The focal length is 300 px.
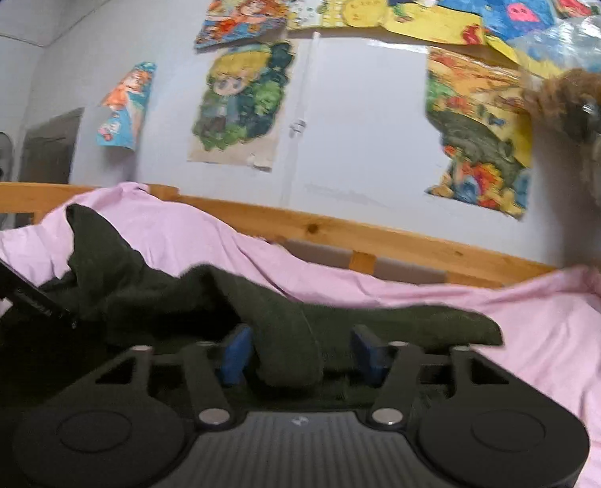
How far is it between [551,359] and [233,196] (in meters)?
0.719

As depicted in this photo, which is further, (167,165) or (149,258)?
(167,165)

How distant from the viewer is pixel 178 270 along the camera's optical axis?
0.436m

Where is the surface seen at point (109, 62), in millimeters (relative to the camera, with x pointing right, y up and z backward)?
(-823, 808, -915)

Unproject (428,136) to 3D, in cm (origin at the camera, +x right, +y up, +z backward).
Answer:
(27.5, 23.6, -57.5)

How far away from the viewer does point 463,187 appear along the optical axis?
1.832 ft

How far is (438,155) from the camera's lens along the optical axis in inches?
22.48

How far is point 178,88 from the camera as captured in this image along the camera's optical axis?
77.0 cm

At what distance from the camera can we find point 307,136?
0.657 m

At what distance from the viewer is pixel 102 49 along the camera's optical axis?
94.5cm

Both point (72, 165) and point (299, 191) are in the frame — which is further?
point (72, 165)

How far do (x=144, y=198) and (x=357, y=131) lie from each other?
498 millimetres

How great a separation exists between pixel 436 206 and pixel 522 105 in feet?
1.129

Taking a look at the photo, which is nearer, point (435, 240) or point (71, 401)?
point (71, 401)

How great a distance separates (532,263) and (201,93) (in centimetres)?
91.8

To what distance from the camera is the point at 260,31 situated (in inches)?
26.69

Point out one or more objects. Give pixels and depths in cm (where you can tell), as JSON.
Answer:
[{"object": "wooden bed rail", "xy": [378, 233], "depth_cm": 55.0}, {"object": "garment", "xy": [290, 342]}]

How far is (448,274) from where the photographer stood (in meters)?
0.511
